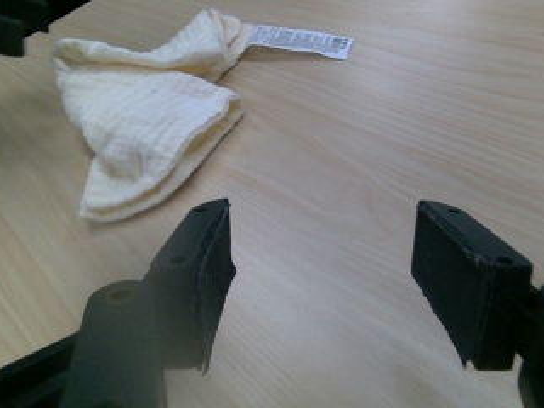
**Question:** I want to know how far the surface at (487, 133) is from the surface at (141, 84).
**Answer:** Approximately 21.8cm.

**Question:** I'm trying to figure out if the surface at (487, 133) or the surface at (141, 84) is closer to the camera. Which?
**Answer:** Pretty sure it's the surface at (487, 133).

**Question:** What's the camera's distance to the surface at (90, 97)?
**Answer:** I'd say 24.9cm.

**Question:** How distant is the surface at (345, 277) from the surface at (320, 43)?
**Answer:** That's roughly 20.4cm.

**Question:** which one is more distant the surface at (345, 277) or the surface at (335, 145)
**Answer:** The surface at (335, 145), it's more distant.

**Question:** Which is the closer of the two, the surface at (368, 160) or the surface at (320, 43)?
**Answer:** The surface at (368, 160), I think.

